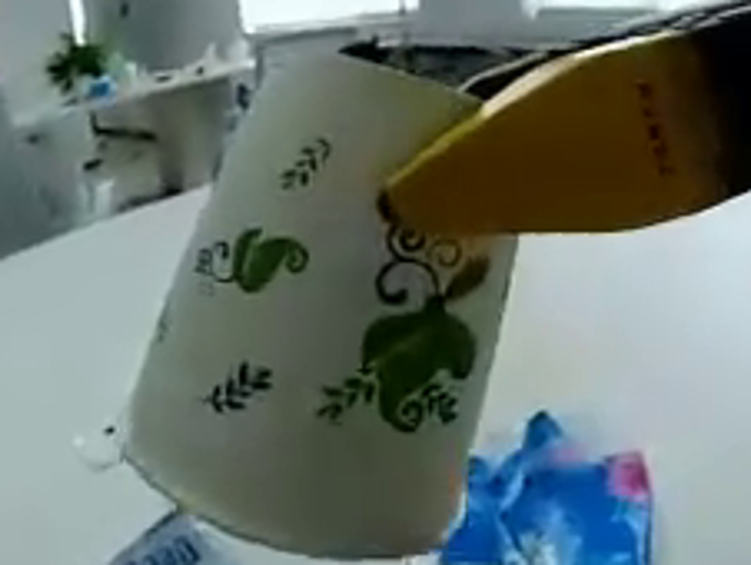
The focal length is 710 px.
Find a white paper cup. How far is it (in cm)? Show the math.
Pixel: (314, 373)
Opposite edges: (267, 544), (411, 77)
Size in the image = √((411 - 267)² + (544 - 77)²) = 489 px
Actual size ≈ 7.8 cm
Distance = focal length · actual size / size in the image = 710 · 7.8 / 489 = 11.3 cm
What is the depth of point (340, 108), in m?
0.10
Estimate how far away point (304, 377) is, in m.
0.11
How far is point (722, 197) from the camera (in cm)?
9.6
